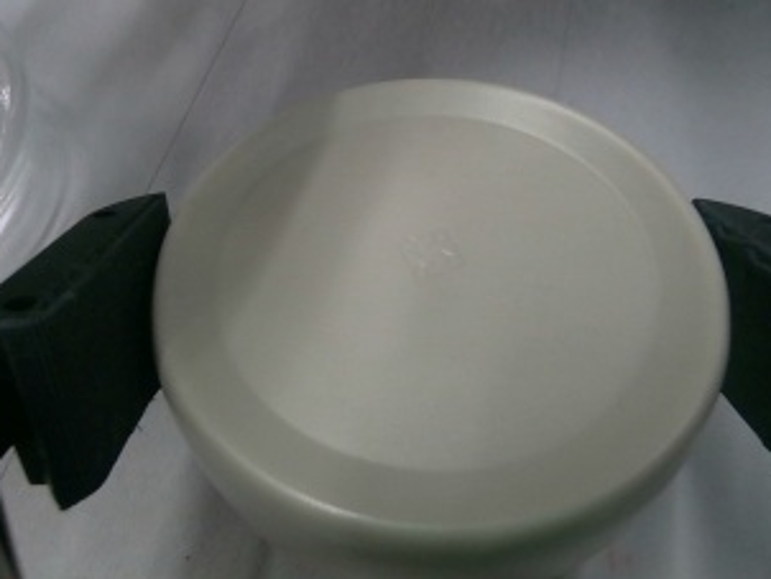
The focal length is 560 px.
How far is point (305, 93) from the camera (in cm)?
14.6
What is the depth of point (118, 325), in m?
0.08
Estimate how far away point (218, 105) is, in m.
0.14
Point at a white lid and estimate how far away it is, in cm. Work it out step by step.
Pixel: (437, 315)
Edge pixels: (157, 329), (726, 329)
Size in pixels = 726 - 157 = 569 px
Real size ≈ 7.5 cm
Depth = focal length * real size / size in pixels = 560 * 7.5 / 569 = 7.4 cm
